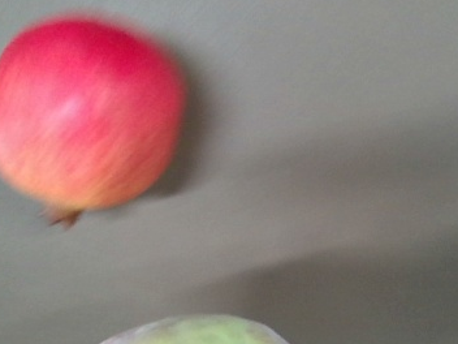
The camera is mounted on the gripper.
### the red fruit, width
Roughly 7.3 centimetres

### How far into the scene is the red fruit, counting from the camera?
Roughly 17.7 centimetres

